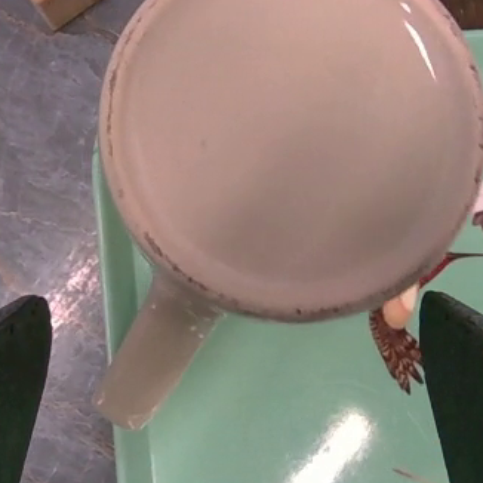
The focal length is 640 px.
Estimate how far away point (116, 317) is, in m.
0.240
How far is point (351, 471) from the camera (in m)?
0.254
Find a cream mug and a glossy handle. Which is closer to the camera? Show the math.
Cream mug: at (292, 104), depth ≈ 11.7 cm
Glossy handle: at (175, 319), depth ≈ 16.3 cm
Compare the depths: 11.7 < 16.3
Answer: cream mug
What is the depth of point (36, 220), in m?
0.254
